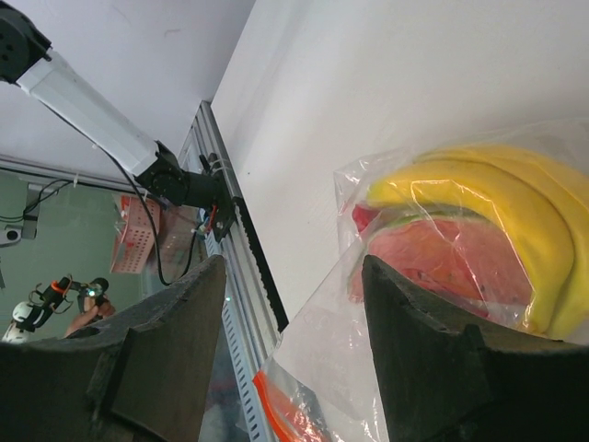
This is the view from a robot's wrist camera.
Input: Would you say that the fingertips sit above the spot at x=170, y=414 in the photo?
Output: Yes.
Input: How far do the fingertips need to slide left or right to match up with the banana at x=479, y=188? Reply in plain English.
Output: Roughly 104 millimeters to the right for the banana at x=479, y=188.
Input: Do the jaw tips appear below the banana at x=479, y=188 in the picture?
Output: Yes.
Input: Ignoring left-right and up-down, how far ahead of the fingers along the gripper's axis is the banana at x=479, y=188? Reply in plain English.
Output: 58 millimeters along the approach axis.
